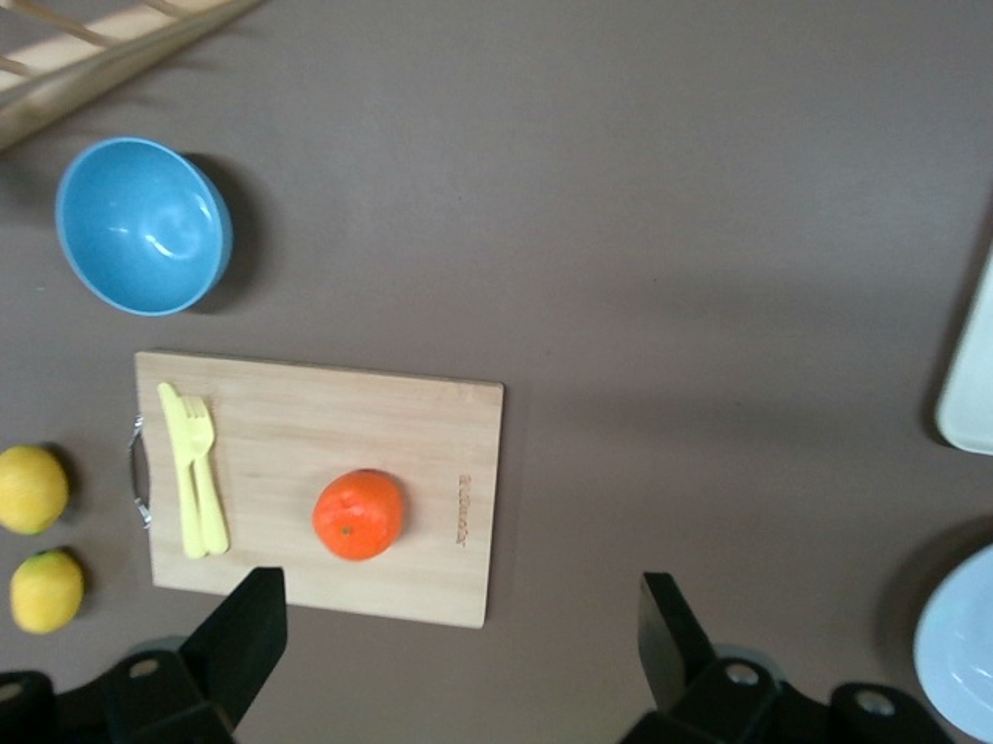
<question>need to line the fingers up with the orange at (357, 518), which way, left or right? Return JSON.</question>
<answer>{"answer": "left"}</answer>
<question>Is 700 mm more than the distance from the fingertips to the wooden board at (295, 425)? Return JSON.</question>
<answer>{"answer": true}</answer>
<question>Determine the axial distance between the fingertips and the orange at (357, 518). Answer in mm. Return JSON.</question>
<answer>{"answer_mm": 322}</answer>
